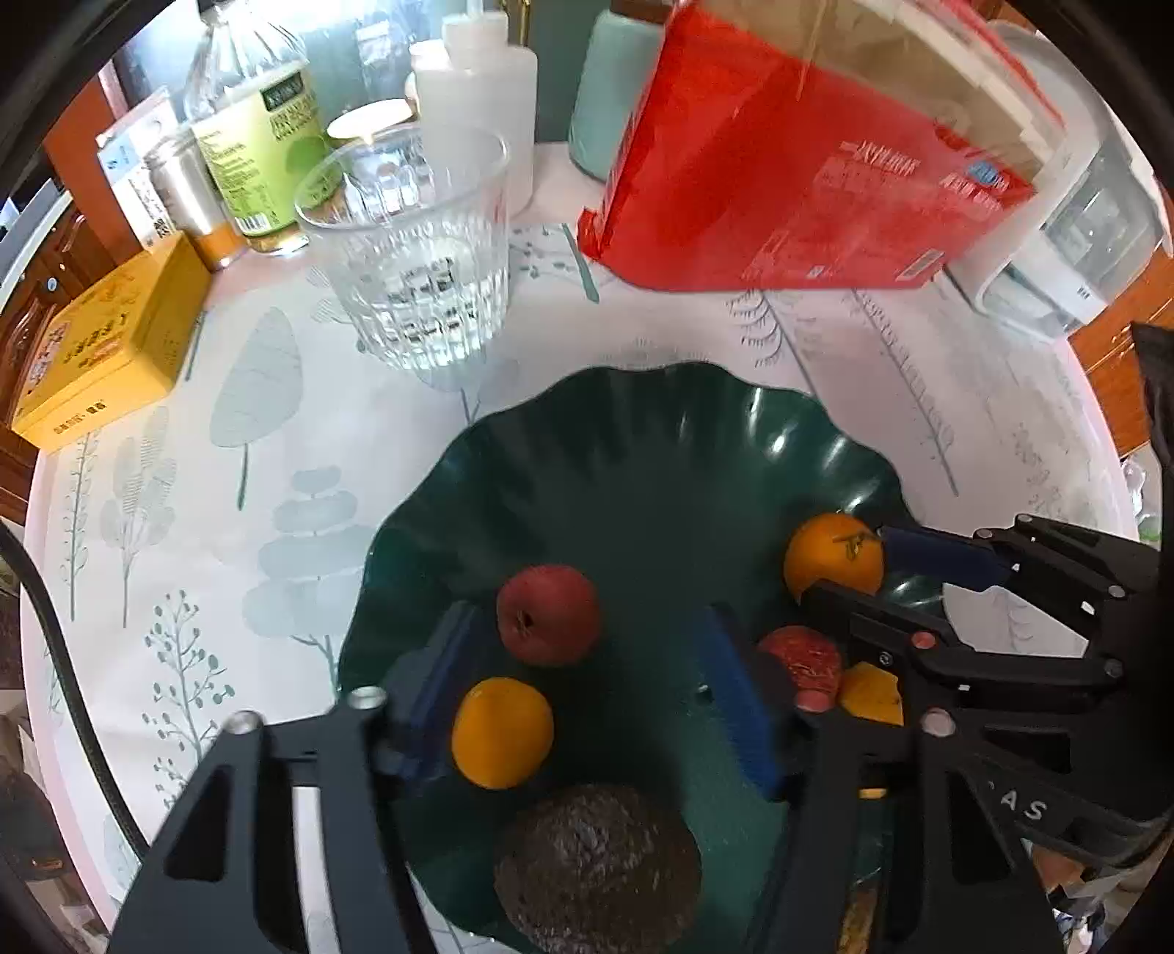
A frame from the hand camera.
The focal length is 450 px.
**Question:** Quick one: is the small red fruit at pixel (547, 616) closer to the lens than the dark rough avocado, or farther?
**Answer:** farther

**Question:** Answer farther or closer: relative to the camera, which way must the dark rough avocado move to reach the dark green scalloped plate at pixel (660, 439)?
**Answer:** farther

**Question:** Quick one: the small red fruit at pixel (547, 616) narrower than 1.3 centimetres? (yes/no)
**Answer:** no

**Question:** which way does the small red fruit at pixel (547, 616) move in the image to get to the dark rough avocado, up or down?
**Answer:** down

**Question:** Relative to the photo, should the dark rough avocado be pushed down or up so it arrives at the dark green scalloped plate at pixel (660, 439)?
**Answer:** up

